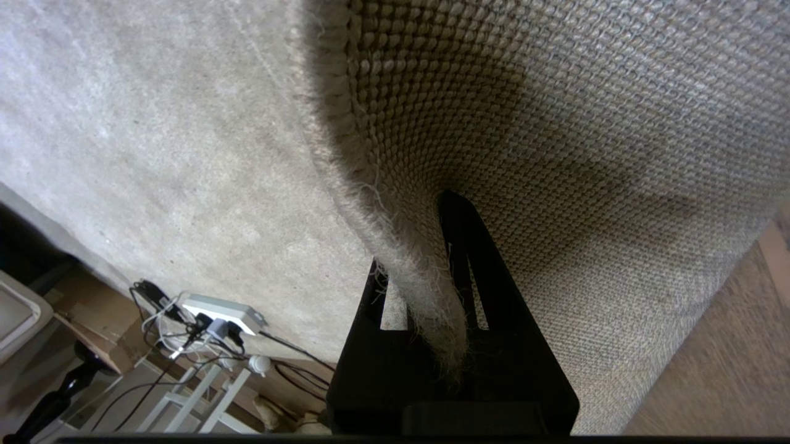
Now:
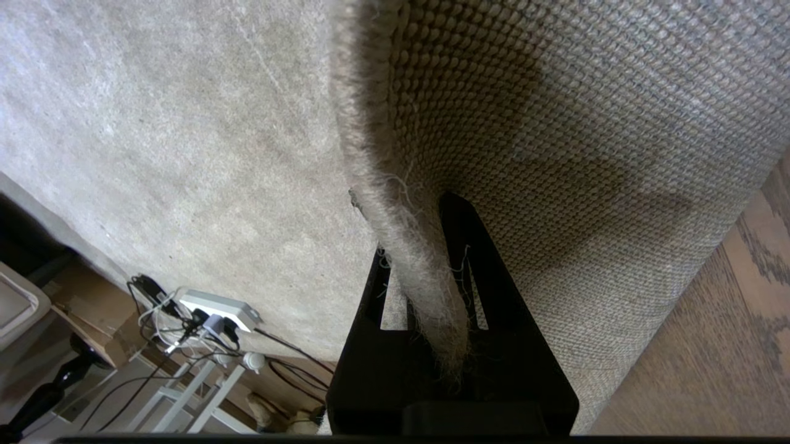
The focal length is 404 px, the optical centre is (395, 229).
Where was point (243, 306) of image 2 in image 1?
[247, 309]
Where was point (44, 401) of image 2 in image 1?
[51, 410]
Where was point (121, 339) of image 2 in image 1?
[125, 345]
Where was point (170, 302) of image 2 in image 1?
[173, 307]
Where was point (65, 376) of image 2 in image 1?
[71, 384]
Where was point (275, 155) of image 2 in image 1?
[275, 153]
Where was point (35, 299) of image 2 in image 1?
[37, 307]
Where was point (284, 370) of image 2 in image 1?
[291, 373]
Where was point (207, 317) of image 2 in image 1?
[211, 321]
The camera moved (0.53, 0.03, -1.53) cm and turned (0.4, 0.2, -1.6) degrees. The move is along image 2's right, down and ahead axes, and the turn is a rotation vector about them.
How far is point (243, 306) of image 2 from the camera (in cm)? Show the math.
Match in image 1: (247, 309)
Lens distortion: small
Corrected for the turn = (247, 309) rotated by (-0.4, -0.2, 1.6) degrees = (243, 308)
Disparity in y = 308 - 306 = 2 px, too small to triangulate
Depth ≈ 75.6 cm
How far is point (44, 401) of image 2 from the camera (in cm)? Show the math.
Match in image 1: (51, 410)
Lens distortion: small
Corrected for the turn = (51, 410) rotated by (-0.4, -0.2, 1.6) degrees = (42, 404)
Disparity in y = 404 - 401 = 3 px, too small to triangulate
Depth ≈ 131.8 cm
